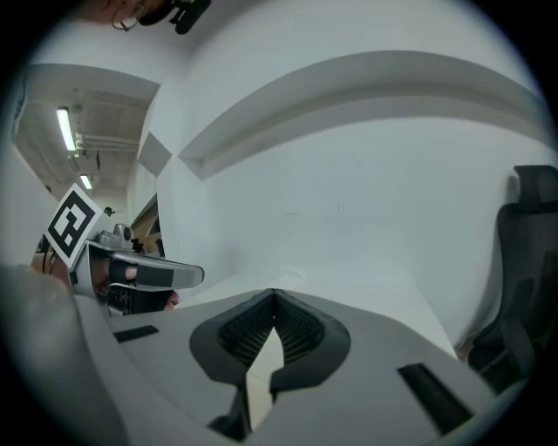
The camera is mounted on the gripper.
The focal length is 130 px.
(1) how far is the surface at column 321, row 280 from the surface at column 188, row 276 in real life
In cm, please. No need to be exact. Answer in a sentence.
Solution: As the crow flies, the surface at column 188, row 276 to the surface at column 321, row 280 is 47 centimetres.
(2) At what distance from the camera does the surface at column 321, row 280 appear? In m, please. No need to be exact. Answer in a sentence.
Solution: From where the picture was taken, the surface at column 321, row 280 is about 0.48 metres away.
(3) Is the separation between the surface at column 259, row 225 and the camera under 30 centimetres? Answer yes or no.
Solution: No.
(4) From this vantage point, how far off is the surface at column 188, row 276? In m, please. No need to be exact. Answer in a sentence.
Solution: The estimated depth of the surface at column 188, row 276 from the camera is 0.13 metres.
